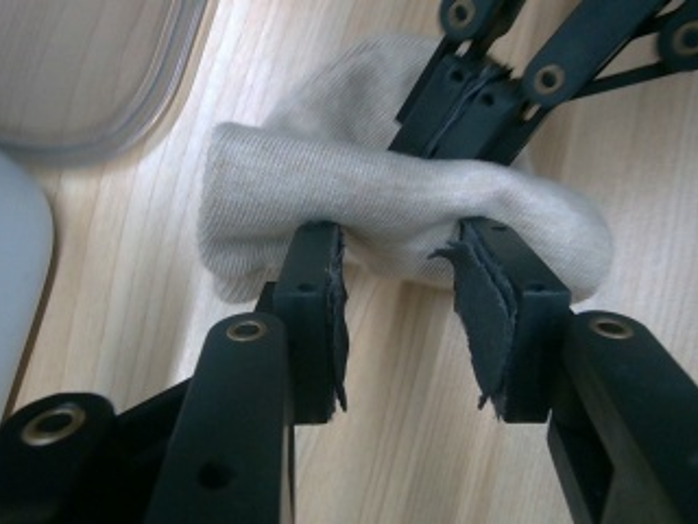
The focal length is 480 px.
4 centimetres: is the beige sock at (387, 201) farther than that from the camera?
Yes.

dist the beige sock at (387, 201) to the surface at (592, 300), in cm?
8.1 centimetres.

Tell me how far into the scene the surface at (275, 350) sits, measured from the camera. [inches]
2.6 inches.

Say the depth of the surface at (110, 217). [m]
0.151 metres.

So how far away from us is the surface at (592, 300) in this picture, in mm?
131 millimetres.

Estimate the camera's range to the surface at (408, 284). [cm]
13.7 centimetres.

